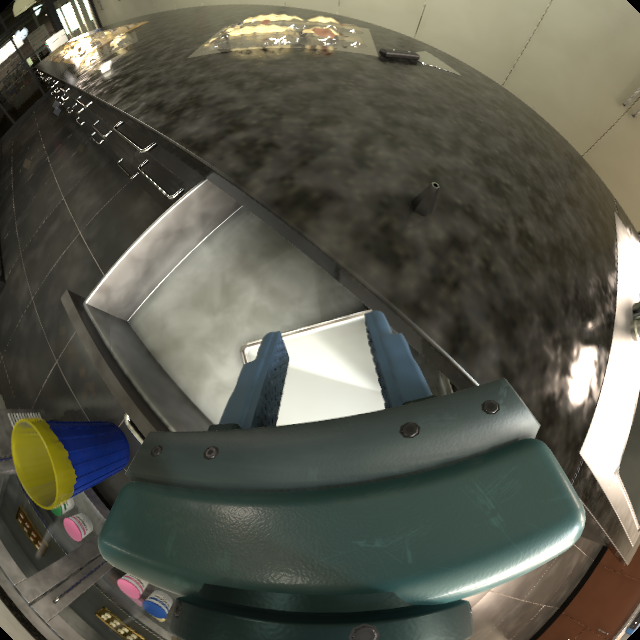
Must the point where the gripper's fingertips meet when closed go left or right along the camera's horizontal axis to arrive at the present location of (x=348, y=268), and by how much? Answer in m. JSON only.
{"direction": "right", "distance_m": 0.023}

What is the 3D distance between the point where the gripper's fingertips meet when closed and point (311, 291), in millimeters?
276

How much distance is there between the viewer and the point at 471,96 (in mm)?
365

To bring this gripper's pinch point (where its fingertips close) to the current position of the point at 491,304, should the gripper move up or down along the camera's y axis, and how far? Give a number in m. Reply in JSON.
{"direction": "up", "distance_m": 0.026}

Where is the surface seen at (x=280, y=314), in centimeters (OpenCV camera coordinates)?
(-6.1, -0.9, 41.0)

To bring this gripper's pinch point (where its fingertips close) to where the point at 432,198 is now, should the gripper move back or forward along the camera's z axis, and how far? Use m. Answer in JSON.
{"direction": "forward", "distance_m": 0.085}

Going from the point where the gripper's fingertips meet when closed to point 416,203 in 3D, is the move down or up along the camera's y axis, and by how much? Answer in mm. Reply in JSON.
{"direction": "up", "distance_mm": 134}

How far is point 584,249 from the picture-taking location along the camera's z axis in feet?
0.944

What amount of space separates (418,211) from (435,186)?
3.5 centimetres

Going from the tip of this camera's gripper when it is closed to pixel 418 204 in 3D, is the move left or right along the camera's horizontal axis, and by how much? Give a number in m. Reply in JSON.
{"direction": "right", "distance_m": 0.101}

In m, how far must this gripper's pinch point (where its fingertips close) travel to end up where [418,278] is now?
0.138

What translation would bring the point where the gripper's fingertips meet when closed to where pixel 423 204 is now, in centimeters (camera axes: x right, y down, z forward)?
(10.6, -13.1, 9.6)

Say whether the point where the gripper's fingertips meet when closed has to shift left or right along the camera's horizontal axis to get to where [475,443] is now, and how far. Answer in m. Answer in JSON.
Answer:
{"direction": "right", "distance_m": 0.030}

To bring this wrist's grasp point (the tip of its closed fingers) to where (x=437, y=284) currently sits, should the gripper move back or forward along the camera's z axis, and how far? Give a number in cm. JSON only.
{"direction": "forward", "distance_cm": 9.1}

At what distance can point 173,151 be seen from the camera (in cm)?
29.5

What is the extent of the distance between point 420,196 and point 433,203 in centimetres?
1.6

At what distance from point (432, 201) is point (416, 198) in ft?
0.063

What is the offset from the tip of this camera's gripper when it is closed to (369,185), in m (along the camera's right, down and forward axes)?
(0.052, -0.158, 0.114)

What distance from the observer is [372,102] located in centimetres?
31.4

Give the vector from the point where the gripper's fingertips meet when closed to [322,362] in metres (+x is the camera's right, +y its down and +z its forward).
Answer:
(0.001, 0.054, 0.241)
